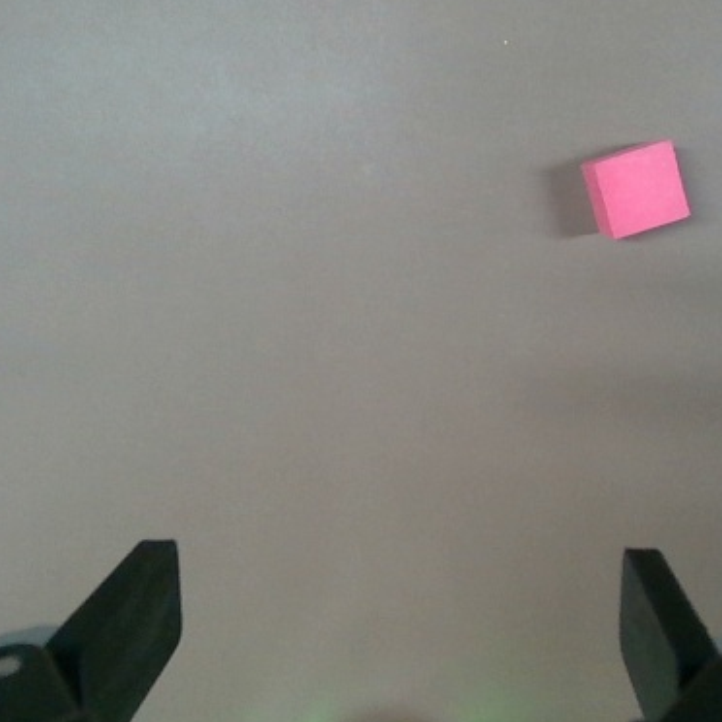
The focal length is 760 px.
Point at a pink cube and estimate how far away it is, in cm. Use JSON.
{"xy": [633, 185], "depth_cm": 56.1}
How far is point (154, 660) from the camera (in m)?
0.138
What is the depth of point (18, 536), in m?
0.692
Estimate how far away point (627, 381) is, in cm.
64.8
